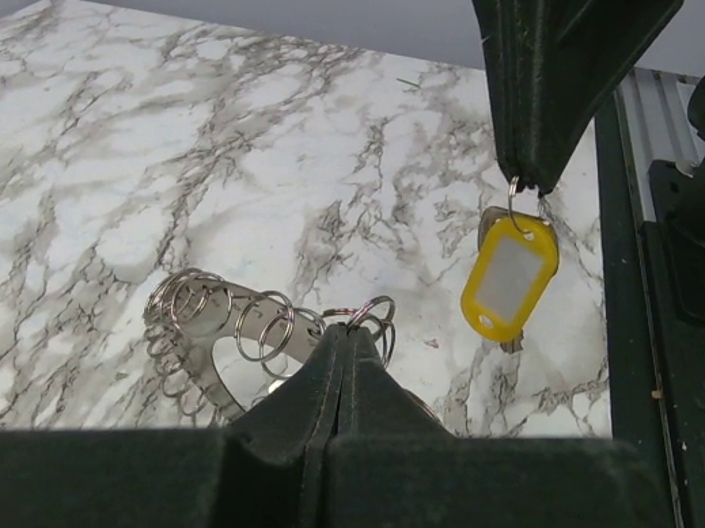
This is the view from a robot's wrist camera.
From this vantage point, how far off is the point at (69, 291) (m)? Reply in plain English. In camera coordinates, the point at (69, 291) has a depth of 0.349 m.
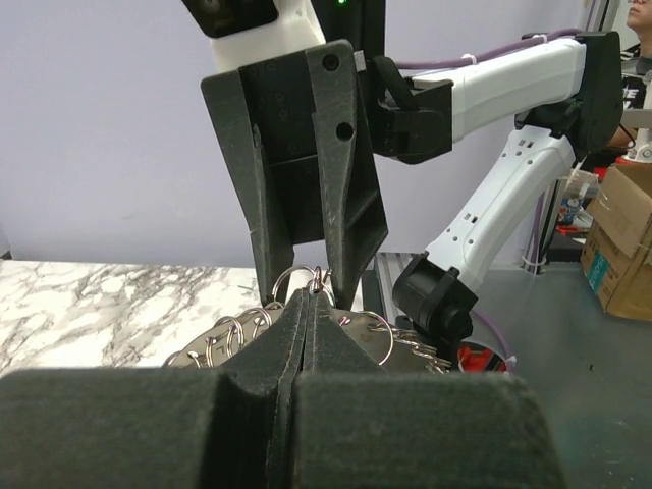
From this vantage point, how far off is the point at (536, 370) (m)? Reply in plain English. In camera coordinates, the point at (536, 370) has a depth of 0.524 m.
